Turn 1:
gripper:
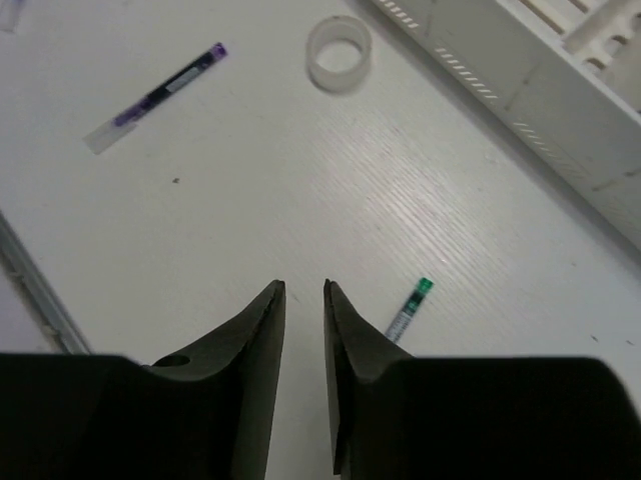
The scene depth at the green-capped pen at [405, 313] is 28.0 centimetres.
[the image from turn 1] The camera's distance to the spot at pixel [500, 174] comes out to 28.6 centimetres.
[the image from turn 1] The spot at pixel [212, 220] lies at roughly 31.4 centimetres from the camera.
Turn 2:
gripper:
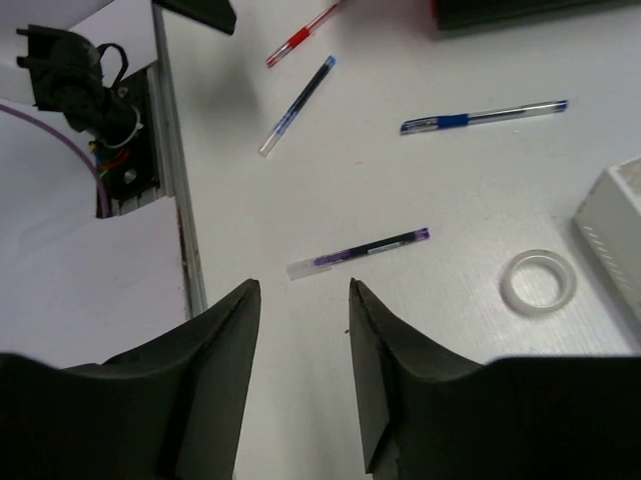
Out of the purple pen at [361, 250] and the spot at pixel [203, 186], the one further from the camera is the spot at pixel [203, 186].
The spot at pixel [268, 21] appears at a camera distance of 52.6 centimetres.
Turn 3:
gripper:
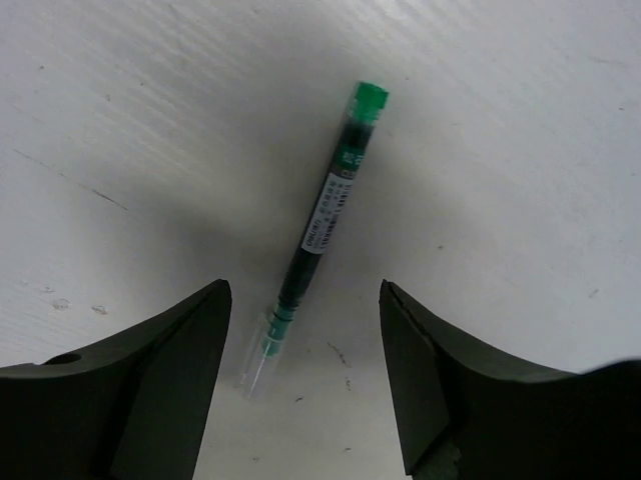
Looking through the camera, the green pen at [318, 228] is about 14.0 centimetres away.
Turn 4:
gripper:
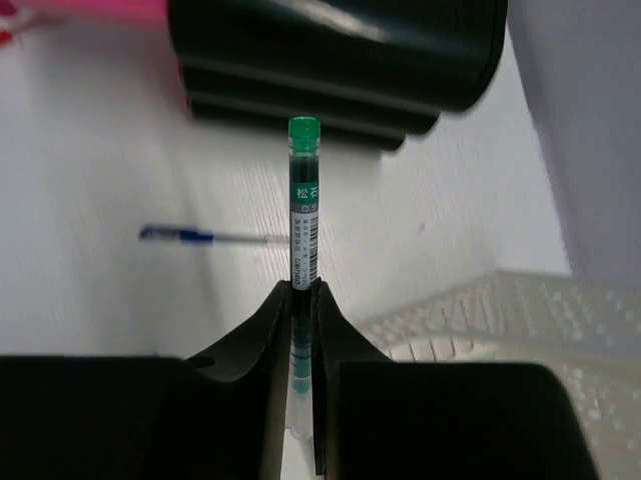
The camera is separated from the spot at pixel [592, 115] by 39.6 centimetres.
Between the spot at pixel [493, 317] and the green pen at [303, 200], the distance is 38.2 centimetres.
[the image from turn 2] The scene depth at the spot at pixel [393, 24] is 45.2 centimetres.
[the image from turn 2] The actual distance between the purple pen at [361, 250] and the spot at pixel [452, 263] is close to 8.5 centimetres.
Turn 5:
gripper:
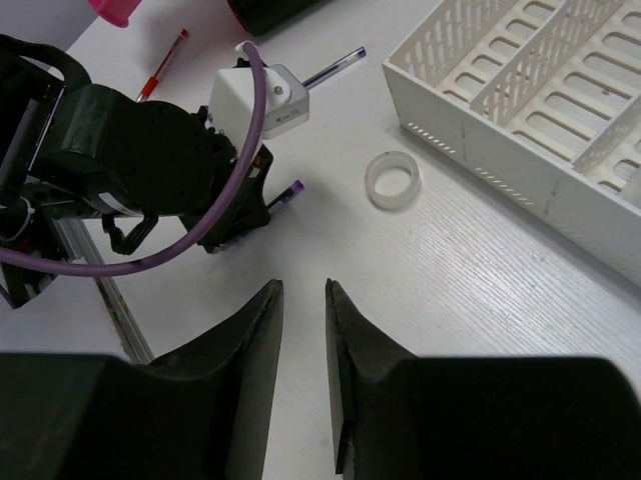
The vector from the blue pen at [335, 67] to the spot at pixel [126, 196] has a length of 32.8 centimetres.
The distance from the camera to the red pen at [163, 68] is 56.1 centimetres.
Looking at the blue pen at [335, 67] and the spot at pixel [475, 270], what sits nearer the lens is the spot at pixel [475, 270].
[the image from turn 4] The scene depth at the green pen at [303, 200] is 12.4 centimetres.
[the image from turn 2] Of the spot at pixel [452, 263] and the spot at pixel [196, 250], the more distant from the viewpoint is the spot at pixel [196, 250].
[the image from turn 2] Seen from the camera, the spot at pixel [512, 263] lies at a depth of 32.9 centimetres.
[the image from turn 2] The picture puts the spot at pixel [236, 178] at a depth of 46.4 centimetres.
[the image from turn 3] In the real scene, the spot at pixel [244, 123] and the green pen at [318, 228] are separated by 4.3 centimetres, point to point.
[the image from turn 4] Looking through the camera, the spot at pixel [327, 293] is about 12.9 centimetres away.
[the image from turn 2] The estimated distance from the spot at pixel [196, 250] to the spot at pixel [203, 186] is 8.2 centimetres.
